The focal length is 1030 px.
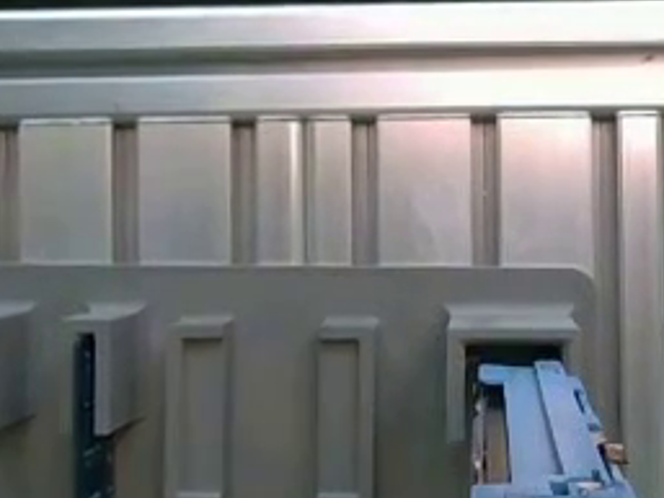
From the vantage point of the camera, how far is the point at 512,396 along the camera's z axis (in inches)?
9.03

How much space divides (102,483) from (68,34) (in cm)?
14.5

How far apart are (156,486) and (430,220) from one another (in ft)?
0.401

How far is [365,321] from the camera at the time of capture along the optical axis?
1.083 ft

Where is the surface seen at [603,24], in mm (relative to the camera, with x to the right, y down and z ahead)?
(89, -74, 325)

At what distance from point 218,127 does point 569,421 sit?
0.182m

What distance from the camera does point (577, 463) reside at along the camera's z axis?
17.9cm

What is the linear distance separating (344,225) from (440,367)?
0.056 meters

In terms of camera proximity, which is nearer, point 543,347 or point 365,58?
point 543,347

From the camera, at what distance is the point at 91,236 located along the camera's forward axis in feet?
1.157

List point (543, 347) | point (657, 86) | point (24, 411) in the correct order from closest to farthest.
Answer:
point (543, 347) < point (657, 86) < point (24, 411)

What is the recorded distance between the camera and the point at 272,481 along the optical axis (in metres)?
0.338

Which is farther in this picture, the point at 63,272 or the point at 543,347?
the point at 63,272

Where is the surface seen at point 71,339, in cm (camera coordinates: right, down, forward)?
(-7.6, 2.6, 32.2)

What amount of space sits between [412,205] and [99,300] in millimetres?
105

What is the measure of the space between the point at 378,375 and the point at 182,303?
67 millimetres

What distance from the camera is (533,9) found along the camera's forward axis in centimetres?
32.9

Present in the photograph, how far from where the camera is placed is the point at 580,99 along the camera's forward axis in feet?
1.077

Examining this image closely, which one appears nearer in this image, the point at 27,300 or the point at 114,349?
the point at 114,349

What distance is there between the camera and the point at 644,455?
328mm

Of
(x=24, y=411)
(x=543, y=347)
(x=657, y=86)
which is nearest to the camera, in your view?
(x=543, y=347)

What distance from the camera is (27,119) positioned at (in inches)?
14.03

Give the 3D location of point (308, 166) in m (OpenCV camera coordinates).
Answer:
(-0.007, -0.028, 0.342)
